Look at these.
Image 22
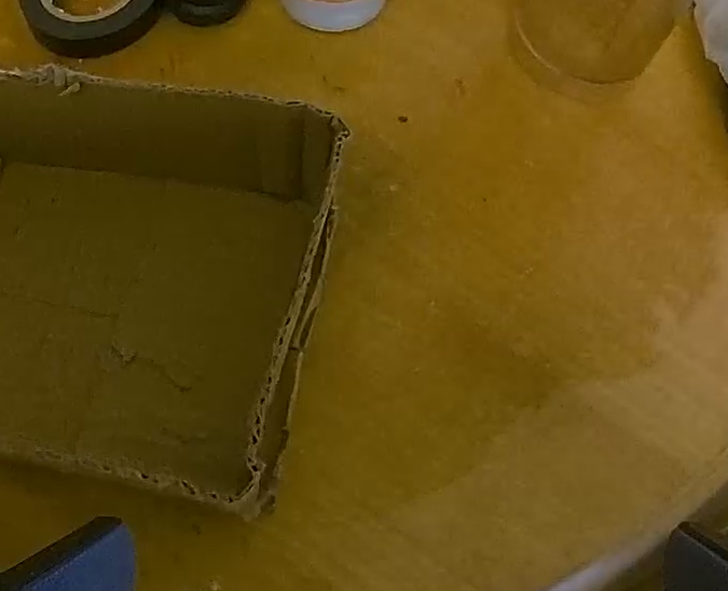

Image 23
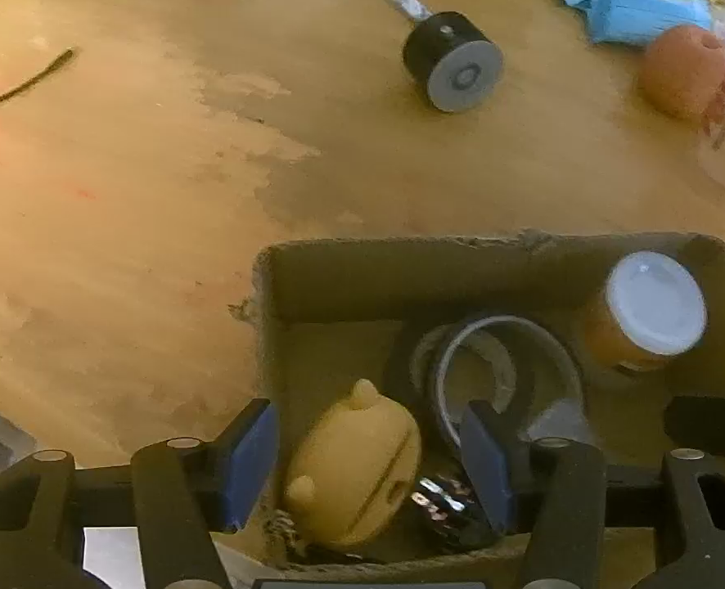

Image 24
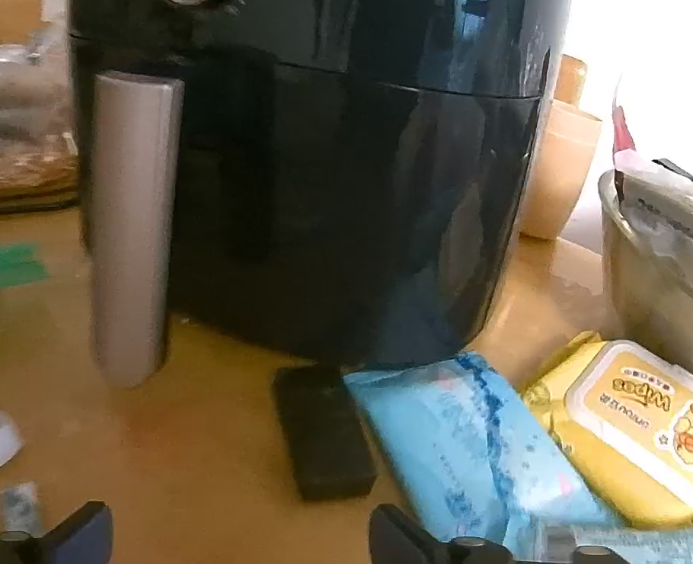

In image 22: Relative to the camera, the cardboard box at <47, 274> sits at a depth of 32.4 cm.
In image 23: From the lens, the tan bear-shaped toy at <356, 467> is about 22.7 cm away.
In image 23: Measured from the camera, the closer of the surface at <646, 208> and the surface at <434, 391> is the surface at <434, 391>.
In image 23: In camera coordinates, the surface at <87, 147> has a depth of 36.3 cm.
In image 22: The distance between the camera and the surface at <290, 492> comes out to 30.6 cm.
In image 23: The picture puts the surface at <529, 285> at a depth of 29.5 cm.
